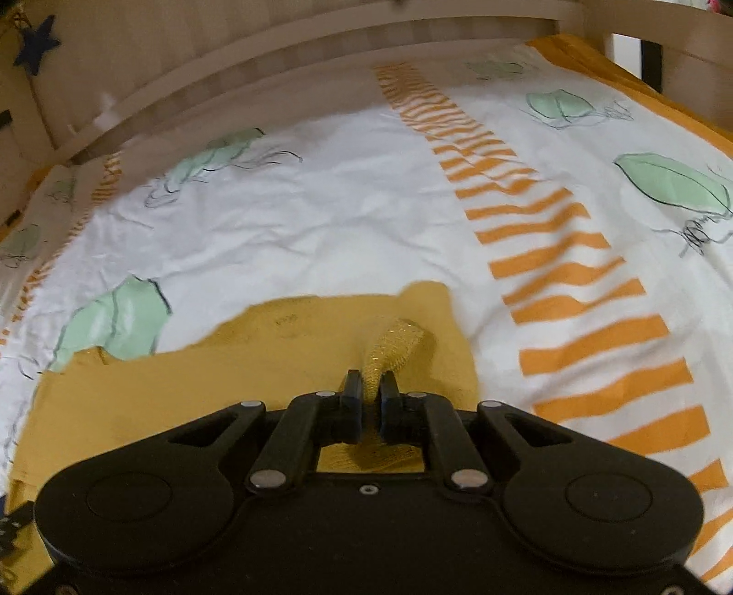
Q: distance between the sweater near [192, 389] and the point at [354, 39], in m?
0.868 m

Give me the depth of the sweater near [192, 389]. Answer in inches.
7.0 in

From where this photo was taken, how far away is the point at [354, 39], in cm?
67.5 cm

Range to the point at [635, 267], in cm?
16.4 cm

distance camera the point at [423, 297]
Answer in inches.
7.1 in

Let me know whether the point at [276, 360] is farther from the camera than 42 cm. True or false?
False

